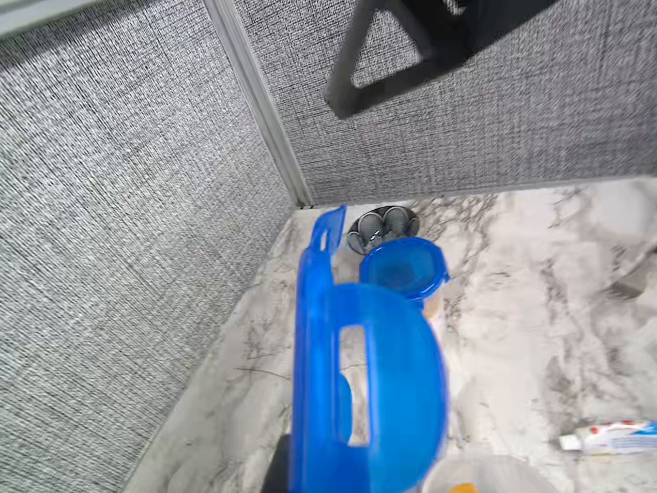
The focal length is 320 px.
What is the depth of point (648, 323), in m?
0.338
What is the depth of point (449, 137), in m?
0.601
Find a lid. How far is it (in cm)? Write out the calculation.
Pixel: (406, 266)
Opposite edges: (370, 252), (445, 280)
Size in pixels = sqrt((445 - 370)**2 + (280 - 252)**2) = 80 px
Real size ~ 7.8 cm
Distance from the camera = focal length * real size / size in pixels = 320 * 7.8 / 80 = 31.2 cm
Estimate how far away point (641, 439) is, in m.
0.273
